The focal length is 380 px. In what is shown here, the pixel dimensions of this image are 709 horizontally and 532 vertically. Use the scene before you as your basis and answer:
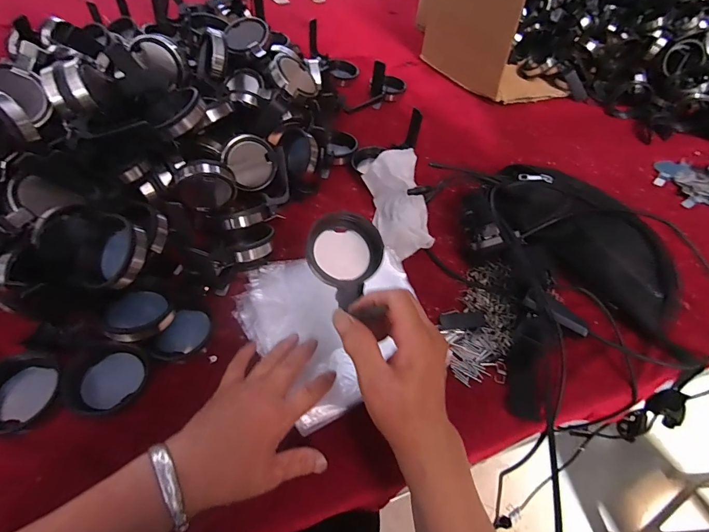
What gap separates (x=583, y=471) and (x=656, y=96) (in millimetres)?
989

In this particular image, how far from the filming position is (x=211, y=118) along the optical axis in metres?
0.471

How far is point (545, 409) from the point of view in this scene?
0.399m

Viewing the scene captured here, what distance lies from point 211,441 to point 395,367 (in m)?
0.156

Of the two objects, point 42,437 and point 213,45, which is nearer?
point 42,437

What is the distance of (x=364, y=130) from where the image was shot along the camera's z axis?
0.672 metres

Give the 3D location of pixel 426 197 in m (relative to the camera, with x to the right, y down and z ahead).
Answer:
(0.101, -0.096, 0.528)

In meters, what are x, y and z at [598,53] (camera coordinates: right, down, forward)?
(0.486, -0.421, 0.738)

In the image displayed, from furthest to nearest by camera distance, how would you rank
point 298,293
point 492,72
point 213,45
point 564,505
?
point 564,505, point 492,72, point 213,45, point 298,293

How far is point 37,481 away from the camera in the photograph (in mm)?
337

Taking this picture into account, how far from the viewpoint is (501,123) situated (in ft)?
2.334

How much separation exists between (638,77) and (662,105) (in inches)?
2.85

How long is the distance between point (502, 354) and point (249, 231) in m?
0.332

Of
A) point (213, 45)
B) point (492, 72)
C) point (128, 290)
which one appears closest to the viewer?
point (128, 290)

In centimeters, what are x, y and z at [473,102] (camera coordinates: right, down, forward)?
(23.7, -32.4, 74.5)

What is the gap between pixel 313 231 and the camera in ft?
1.171

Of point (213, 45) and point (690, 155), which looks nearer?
point (213, 45)

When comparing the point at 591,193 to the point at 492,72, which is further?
the point at 492,72

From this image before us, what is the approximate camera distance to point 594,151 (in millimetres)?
670

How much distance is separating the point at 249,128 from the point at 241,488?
1.404 feet

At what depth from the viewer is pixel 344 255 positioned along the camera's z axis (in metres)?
0.512

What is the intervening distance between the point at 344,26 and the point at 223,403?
0.890m

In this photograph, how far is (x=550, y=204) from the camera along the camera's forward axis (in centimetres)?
49.2
